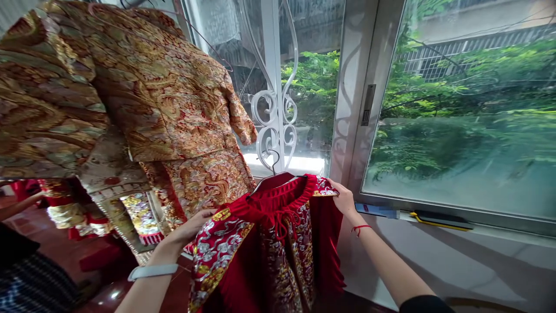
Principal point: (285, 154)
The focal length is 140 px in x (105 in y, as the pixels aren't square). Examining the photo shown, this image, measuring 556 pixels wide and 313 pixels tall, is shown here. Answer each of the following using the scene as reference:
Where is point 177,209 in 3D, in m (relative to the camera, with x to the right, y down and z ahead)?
(-0.360, 0.243, 0.463)

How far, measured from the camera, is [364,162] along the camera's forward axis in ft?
2.009

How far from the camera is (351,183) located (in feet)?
2.192

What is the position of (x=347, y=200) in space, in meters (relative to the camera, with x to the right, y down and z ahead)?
(0.184, 0.183, 0.416)

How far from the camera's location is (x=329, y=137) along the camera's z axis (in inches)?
24.78

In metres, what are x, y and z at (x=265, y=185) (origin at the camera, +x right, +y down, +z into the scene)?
(-0.049, 0.098, 0.340)

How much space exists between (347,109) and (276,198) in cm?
50.1

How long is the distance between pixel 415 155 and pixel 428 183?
6.269 ft

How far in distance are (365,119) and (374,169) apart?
1.889 m

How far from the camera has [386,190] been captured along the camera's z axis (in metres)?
0.645

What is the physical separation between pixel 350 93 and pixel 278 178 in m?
0.487

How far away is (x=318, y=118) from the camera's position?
295.3 cm

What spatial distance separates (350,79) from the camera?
1.609 feet

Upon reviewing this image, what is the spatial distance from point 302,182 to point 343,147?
0.311 m

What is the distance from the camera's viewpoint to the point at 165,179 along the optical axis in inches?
16.89

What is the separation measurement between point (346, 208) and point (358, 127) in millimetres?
399

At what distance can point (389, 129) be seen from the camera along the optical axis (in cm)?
245.7

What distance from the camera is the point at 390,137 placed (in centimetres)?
233.6
